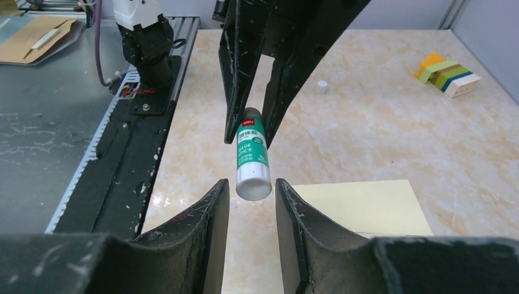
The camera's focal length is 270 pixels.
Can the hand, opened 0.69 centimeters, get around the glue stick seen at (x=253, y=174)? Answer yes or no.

no

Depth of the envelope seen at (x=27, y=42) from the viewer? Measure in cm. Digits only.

65.4

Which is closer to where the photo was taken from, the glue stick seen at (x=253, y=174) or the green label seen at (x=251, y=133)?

glue stick

